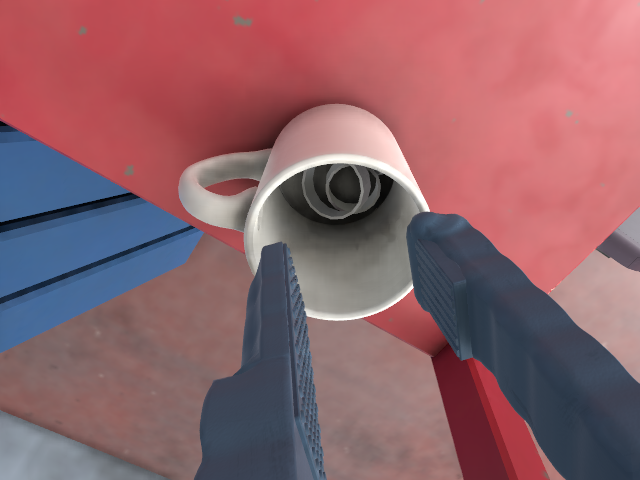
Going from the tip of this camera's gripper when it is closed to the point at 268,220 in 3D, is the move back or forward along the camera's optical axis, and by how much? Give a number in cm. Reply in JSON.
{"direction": "forward", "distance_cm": 5.2}

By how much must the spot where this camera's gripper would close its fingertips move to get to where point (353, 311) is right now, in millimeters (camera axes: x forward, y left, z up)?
(29, -24, -17)

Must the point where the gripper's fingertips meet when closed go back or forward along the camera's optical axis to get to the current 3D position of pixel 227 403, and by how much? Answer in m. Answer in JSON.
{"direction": "back", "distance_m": 0.082}

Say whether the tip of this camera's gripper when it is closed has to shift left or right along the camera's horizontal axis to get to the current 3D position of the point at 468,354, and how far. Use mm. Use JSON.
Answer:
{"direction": "right", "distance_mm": 57}

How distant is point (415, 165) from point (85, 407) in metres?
1.594

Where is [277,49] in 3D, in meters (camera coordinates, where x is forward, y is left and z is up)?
(0.268, 0.022, 0.100)

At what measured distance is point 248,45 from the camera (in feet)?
0.877

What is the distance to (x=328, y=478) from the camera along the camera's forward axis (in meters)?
1.711

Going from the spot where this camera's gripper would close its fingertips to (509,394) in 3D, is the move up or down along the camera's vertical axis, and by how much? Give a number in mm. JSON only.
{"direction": "down", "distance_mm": 28}

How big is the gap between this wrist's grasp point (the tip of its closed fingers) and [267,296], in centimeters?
4.2

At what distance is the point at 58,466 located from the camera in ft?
5.084

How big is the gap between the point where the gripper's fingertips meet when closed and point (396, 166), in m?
0.060

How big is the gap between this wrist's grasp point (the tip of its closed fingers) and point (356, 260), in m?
0.071

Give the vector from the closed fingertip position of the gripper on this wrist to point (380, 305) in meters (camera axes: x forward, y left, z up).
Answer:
(0.026, -0.036, -0.014)

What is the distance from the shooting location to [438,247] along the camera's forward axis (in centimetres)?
17.2

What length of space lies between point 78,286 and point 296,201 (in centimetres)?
69.0

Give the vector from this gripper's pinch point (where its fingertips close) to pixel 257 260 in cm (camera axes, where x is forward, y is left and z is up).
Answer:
(1.8, 1.8, 0.6)

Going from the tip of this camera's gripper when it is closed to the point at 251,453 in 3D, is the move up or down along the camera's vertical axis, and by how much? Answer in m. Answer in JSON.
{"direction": "down", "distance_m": 0.030}

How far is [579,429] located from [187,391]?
1553 mm

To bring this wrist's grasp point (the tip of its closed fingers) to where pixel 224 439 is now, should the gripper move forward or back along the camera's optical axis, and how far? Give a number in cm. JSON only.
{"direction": "back", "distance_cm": 9.1}
